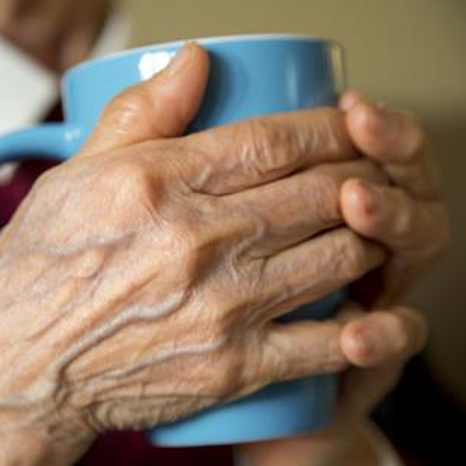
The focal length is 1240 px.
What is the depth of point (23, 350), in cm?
36.1
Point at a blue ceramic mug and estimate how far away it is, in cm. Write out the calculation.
Location: (223, 101)
Endpoints: (145, 47), (266, 436)
Size in the image = sqrt((266 - 145)^2 + (436 - 47)^2) = 407 px
Real size ≈ 11.5 cm
Depth = focal length * real size / size in the image = 1240 * 11.5 / 407 = 35.0 cm
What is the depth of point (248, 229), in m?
0.34
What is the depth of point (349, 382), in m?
0.42
